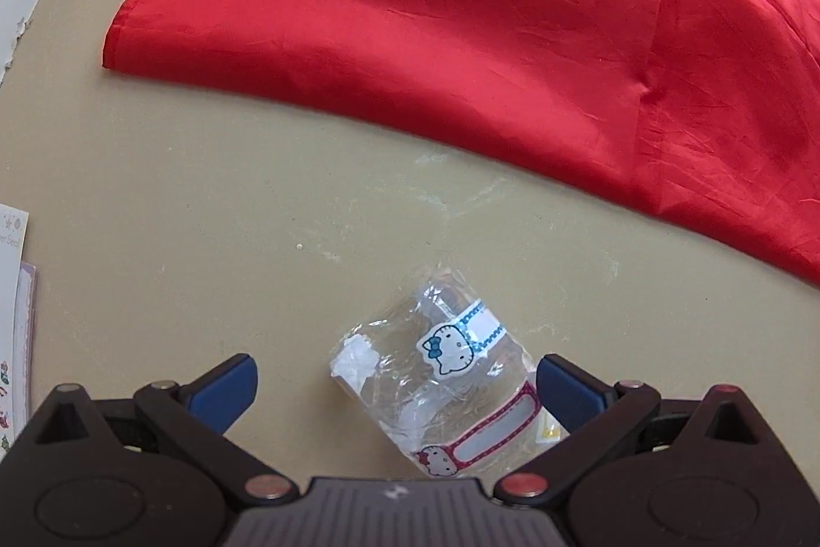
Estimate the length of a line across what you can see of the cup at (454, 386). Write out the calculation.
Real size: about 6.0 cm
Endpoints: (392, 443), (512, 334)
Size in pixels = sqrt((512 - 392)^2 + (443 - 334)^2) = 162 px
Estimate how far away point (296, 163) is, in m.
0.210
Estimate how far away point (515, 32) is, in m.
0.214
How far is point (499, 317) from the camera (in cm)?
21.4
